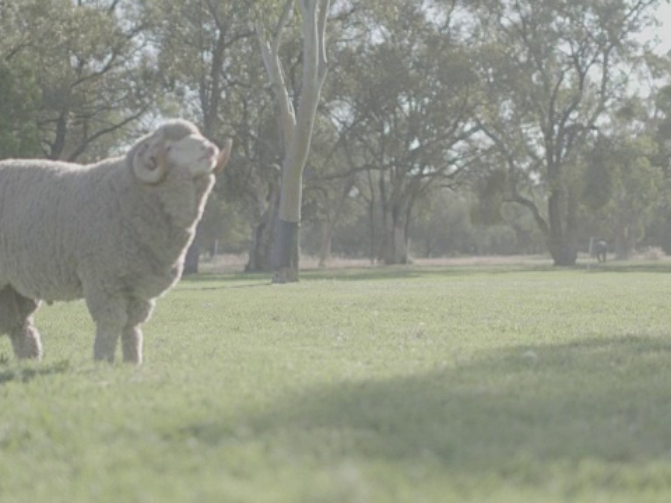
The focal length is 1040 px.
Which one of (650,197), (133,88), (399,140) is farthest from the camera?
(650,197)

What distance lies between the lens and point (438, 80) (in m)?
47.7

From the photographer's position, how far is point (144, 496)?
3.68 metres

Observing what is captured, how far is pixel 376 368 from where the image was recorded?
7.05 m

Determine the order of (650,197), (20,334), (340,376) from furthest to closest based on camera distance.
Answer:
(650,197)
(20,334)
(340,376)

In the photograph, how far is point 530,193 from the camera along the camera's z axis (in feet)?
183

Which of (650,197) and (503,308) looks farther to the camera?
(650,197)

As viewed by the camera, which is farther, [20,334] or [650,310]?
[650,310]

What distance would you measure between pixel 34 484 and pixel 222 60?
40093 millimetres

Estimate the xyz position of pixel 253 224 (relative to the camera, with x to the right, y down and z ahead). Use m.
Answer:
(-4.22, -1.41, 53.53)

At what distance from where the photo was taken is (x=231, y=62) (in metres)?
45.1

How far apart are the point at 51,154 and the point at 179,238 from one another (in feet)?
122

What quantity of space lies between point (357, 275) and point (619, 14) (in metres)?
21.9

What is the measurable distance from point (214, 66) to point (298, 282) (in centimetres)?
1697

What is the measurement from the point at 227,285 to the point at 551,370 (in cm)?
2012

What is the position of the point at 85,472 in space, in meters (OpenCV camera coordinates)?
(-0.99, 0.88, 4.10)

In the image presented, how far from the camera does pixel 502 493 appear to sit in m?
3.56

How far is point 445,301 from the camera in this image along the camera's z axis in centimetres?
1672

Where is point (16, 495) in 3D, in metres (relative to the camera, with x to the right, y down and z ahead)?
(-1.19, 0.91, 3.87)

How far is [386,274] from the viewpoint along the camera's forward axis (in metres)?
37.3

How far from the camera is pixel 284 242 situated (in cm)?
2719

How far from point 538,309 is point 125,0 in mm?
33091

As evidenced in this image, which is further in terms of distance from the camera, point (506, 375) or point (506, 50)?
point (506, 50)
